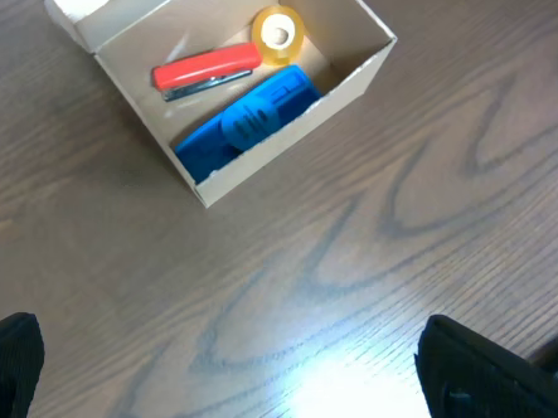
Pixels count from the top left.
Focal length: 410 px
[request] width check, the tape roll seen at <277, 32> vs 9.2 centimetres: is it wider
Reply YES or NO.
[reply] NO
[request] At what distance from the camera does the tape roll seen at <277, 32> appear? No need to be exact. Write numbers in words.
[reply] forty centimetres
